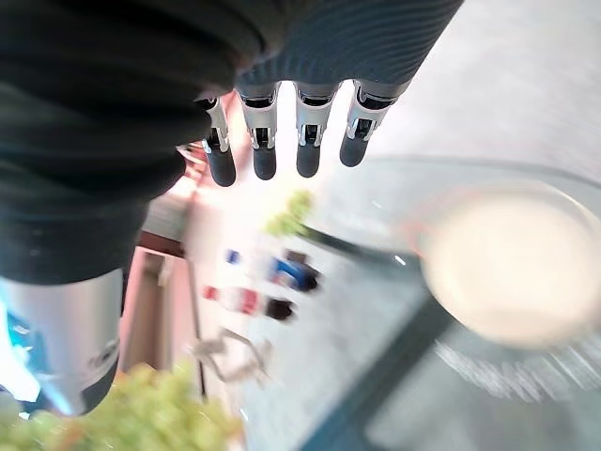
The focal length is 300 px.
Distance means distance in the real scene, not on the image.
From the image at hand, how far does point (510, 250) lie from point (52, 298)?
493 mm

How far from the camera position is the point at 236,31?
0.05 meters

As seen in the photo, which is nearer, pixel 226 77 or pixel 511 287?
pixel 226 77

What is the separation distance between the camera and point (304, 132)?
169 millimetres

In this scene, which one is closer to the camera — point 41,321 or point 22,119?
point 22,119

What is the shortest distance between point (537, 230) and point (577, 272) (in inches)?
2.79

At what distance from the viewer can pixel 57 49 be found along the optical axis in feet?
0.12

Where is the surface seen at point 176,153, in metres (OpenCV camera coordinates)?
(-0.023, -0.018, 0.062)

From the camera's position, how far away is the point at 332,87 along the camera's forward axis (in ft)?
0.39

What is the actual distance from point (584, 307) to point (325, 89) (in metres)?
0.38

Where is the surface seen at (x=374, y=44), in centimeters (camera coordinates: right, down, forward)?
(2.2, -5.1, 7.7)

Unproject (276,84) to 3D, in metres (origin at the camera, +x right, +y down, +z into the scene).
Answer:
(-0.004, -0.060, 0.115)

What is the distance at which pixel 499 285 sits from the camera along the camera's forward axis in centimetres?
40.0

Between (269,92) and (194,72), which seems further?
(269,92)

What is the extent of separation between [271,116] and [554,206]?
41.9 cm

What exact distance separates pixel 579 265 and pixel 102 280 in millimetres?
458

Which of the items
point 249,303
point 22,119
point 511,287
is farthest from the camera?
point 249,303

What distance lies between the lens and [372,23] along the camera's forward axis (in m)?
0.07

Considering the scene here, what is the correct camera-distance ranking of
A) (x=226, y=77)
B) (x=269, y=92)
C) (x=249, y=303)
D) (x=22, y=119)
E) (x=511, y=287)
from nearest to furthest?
(x=22, y=119), (x=226, y=77), (x=269, y=92), (x=511, y=287), (x=249, y=303)

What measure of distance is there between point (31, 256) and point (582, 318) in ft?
1.50

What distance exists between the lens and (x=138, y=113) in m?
0.05

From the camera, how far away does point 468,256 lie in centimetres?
44.2

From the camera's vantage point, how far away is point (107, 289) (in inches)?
2.76
